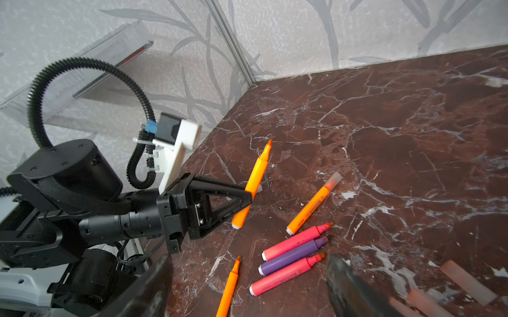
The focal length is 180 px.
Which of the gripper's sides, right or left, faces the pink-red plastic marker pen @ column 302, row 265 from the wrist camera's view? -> right
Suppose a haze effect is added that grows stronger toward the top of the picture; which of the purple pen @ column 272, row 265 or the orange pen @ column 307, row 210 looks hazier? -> the orange pen
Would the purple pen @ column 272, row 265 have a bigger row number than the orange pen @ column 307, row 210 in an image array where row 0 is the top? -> yes
